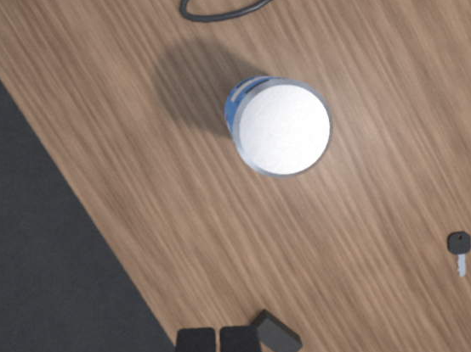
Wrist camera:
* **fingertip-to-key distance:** 40.8 centimetres
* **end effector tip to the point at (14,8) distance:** 37.0 centimetres
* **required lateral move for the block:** Right
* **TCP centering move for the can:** 4.4 centimetres to the right, then 2.7 centimetres up
